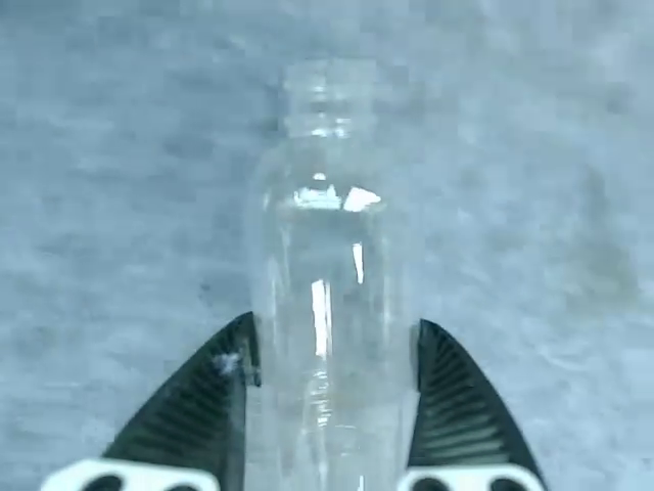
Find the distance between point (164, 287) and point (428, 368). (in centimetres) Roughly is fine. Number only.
8

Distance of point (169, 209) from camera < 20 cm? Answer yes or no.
Yes

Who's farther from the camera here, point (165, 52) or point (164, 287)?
point (164, 287)

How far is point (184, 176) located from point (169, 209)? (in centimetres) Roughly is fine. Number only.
1

